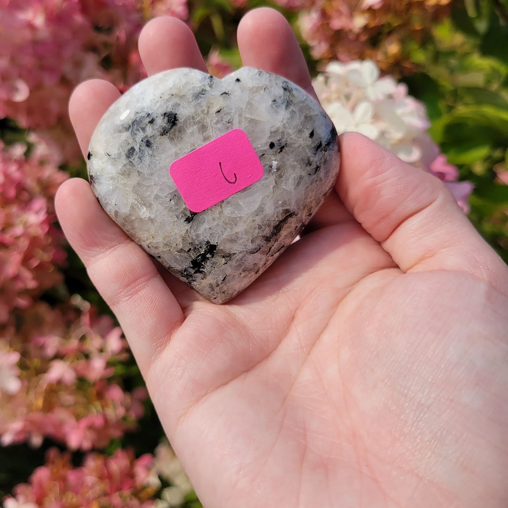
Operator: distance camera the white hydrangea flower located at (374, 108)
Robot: 33.2cm
